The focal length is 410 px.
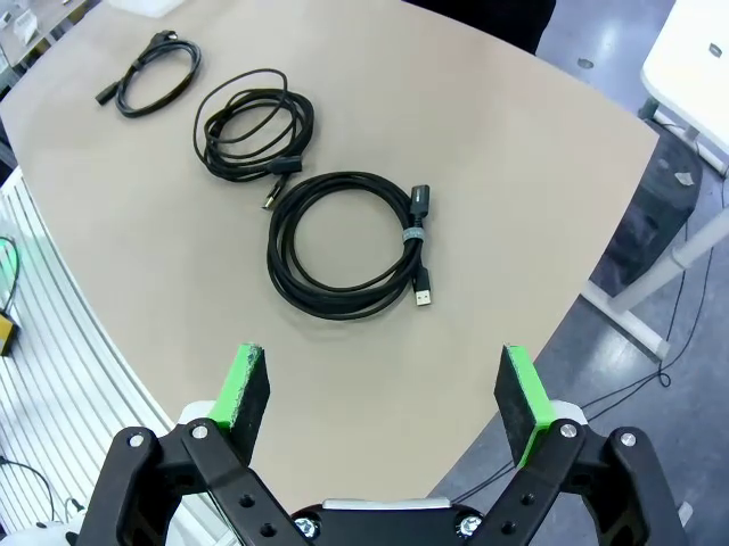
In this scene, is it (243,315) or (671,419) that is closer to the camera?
(243,315)

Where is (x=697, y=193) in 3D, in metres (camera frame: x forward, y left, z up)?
(0.845, -0.905, 0.241)

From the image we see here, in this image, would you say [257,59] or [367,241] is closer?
[367,241]

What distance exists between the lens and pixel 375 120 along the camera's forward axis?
0.440 meters

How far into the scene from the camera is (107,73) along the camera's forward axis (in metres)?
0.571

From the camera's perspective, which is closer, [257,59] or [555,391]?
[257,59]

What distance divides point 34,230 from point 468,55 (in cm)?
87.5

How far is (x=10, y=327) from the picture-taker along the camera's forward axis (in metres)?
0.563

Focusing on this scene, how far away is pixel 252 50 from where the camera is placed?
1.699ft

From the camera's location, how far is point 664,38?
467 mm

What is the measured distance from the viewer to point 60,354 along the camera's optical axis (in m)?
0.557

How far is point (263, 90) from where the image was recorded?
0.463 metres

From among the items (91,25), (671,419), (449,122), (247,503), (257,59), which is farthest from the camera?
(671,419)

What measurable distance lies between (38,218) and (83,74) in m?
0.320

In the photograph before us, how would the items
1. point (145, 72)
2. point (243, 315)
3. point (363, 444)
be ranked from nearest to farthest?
point (363, 444) < point (243, 315) < point (145, 72)

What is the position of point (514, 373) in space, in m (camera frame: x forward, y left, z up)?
(0.120, -0.046, -0.028)

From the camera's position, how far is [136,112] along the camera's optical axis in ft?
1.627

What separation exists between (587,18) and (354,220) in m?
2.249

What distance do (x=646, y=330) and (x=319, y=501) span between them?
3.978 feet

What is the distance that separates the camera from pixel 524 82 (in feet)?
1.438

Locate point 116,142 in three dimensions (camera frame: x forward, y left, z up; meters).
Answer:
(0.494, 0.360, 0.201)

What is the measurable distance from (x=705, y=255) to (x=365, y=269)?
1519 mm

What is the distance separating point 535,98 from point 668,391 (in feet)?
3.793
